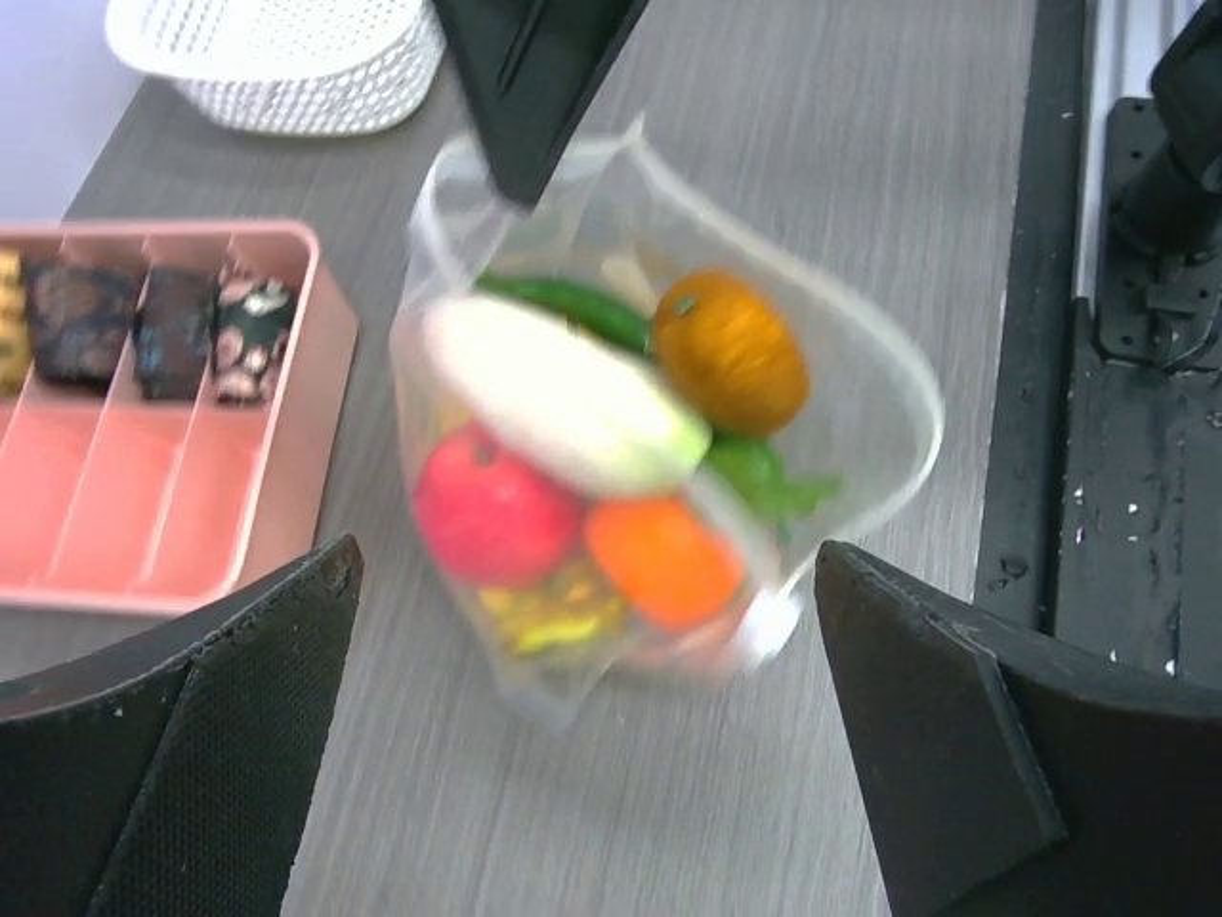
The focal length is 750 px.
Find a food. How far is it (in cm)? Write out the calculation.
Position in the image: (587, 411)
Edge pixels: (423, 329), (692, 469)
Span in the image = √((692 - 423)² + (469 - 329)²) = 303 px
True span ≈ 12.4 cm
Depth = focal length · true span / span in the image = 750 · 12.4 / 303 = 30.7 cm
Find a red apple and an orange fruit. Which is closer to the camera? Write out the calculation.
Red apple: pixel (499, 524), depth ≈ 31.4 cm
Orange fruit: pixel (728, 352), depth ≈ 27.0 cm
Depths: 27.0 < 31.4
Closer to the camera: orange fruit
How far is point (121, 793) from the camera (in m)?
0.07
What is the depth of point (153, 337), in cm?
43.5
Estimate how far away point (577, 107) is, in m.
0.21
